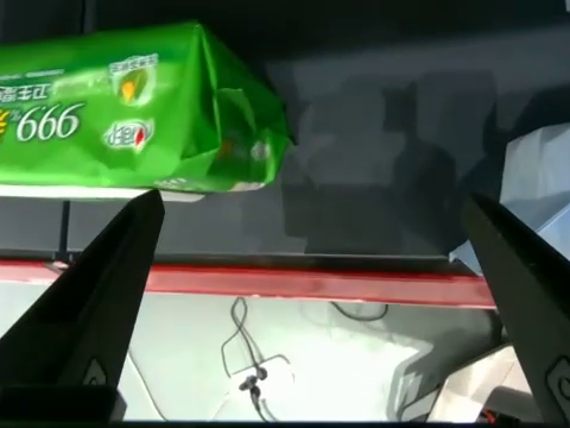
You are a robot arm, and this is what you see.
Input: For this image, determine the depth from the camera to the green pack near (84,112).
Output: roughly 171 mm
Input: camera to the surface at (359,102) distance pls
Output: roughly 241 mm
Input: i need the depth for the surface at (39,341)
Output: roughly 74 mm
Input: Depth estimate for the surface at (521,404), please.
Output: roughly 817 mm
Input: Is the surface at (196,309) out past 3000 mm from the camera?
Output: no
